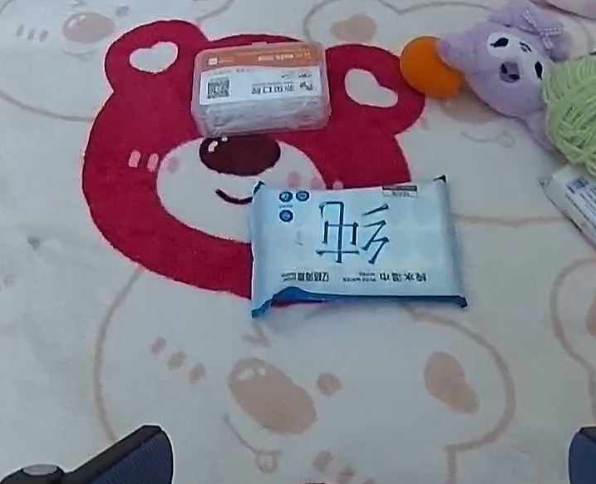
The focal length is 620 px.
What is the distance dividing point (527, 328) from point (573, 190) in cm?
9.6

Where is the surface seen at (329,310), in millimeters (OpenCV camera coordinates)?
(18, 39, 354)

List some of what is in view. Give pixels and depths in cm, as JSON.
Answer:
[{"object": "blue wipes pack", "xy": [357, 241], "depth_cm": 35.8}, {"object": "purple plush toy", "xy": [504, 58], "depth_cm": 39.1}, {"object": "orange label", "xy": [258, 56], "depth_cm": 41.2}, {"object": "orange ball", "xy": [430, 66], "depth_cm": 40.4}]

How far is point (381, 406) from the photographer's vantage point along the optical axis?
1.053 ft

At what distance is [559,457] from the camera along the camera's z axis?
0.296m

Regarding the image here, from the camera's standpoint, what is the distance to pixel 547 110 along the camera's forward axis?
1.282ft

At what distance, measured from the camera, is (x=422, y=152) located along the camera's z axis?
1.329 ft

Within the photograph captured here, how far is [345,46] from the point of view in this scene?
450 millimetres

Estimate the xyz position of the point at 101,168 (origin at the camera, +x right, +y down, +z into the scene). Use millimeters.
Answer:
(-136, -52, 414)

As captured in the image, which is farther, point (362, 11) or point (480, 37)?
point (362, 11)

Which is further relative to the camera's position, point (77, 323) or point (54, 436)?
point (77, 323)

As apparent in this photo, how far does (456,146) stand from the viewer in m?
0.406

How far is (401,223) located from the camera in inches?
14.26

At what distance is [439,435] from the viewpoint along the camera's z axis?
12.17 inches

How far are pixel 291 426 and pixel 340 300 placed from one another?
7.9cm

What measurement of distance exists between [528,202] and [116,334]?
10.55 inches

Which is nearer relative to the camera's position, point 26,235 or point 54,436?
point 54,436

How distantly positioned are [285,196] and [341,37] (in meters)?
0.161
